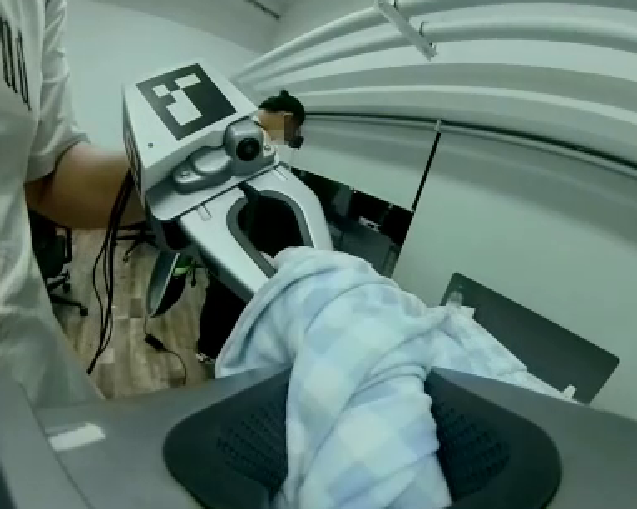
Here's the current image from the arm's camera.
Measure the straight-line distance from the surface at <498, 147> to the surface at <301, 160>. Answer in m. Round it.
1.94 metres
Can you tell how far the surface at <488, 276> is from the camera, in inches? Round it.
45 inches
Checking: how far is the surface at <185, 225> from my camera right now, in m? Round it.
0.15 metres
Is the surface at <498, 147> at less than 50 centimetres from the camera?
No
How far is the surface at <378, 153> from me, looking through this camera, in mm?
1751 millimetres
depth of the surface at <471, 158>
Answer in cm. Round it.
120 centimetres
